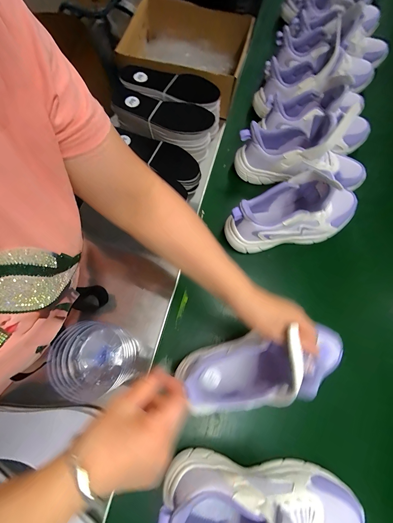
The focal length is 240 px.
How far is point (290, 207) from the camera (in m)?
0.409
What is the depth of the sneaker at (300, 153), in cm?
49.8
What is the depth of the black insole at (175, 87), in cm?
50.1
